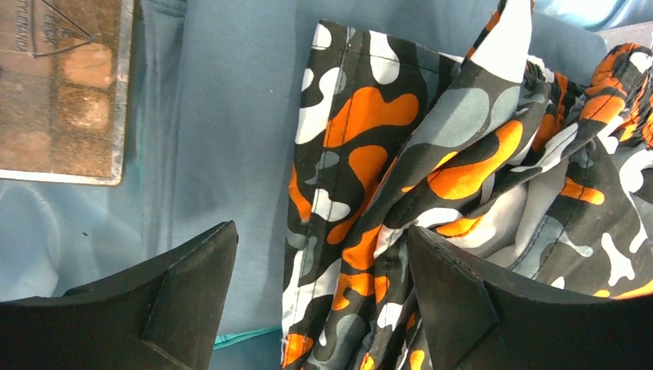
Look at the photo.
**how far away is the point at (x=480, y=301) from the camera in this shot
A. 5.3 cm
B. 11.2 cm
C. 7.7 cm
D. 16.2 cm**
C

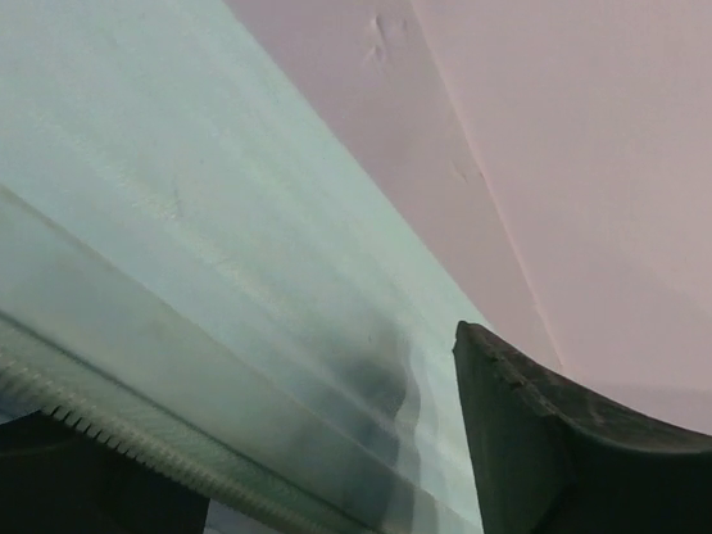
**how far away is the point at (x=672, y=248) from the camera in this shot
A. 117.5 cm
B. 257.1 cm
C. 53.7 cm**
C

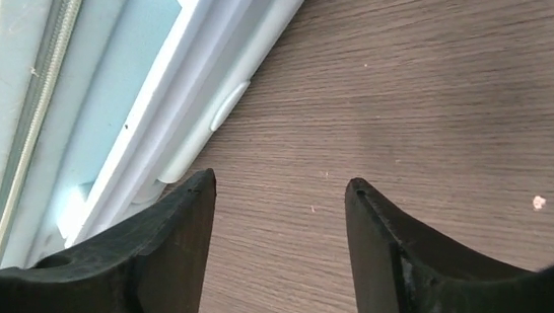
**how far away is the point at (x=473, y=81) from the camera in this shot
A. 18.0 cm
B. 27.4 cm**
A

